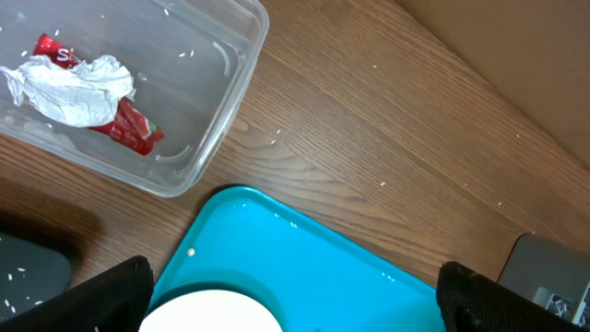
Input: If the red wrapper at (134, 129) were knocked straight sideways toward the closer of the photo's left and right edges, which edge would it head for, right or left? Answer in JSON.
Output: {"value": "left"}
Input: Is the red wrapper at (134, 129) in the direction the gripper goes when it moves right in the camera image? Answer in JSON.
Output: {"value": "no"}
